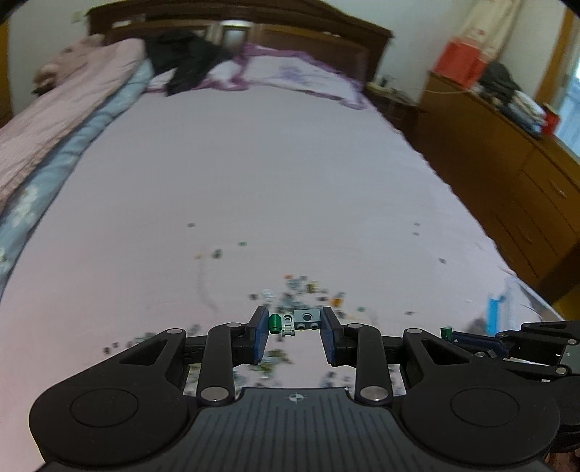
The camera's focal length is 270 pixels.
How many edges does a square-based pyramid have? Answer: Eight edges
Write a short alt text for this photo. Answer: A black robot gripper reaches over a bed with a pale sheet, with a wooden headboard behind it.
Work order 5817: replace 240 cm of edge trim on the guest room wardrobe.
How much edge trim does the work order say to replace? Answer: 240 cm
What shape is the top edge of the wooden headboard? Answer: It is gently curved, arching higher in the middle.
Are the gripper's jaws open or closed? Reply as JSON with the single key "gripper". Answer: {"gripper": "closed"}
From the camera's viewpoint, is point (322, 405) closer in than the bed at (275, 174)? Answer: Yes
